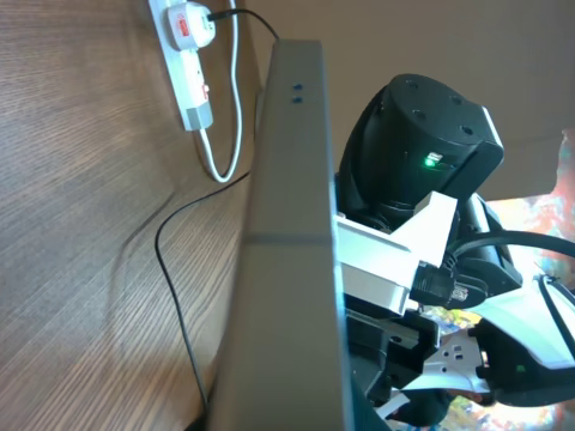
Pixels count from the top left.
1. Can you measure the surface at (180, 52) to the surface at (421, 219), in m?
0.426 m
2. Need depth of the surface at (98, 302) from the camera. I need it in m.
0.339 m
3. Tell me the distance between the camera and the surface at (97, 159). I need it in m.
0.350 m
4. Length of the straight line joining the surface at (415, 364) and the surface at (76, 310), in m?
0.262 m
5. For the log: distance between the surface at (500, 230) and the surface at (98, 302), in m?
0.323 m
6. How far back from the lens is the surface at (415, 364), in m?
0.202 m
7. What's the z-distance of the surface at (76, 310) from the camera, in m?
0.314 m
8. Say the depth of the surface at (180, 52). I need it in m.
0.472 m
